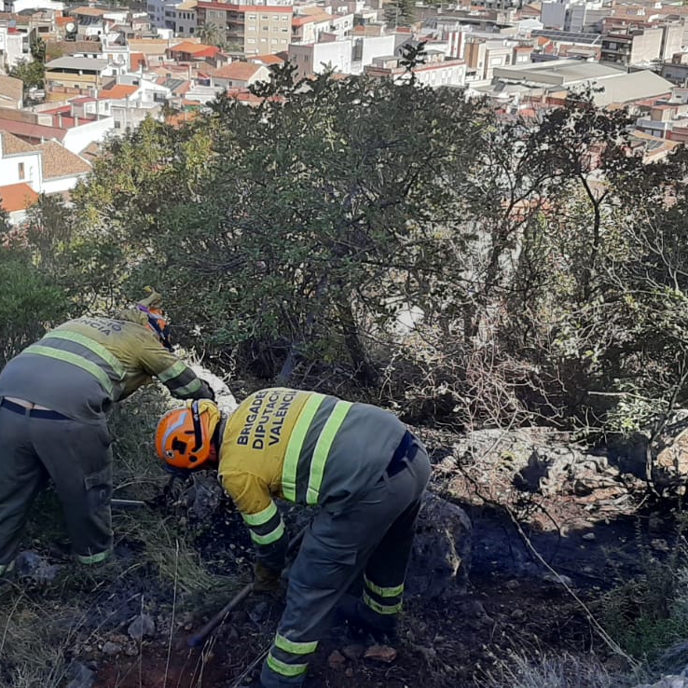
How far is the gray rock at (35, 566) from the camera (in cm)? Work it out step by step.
Opposite edges: (15, 559), (55, 578)
Actual size: about 21.5 cm
Apparent size = sqrt((55 - 15)^2 + (578 - 559)^2) = 44 px
Focal length: about 970 px
Distance = focal length * actual size / apparent size = 970 * 21.5 / 44 = 474.0 cm
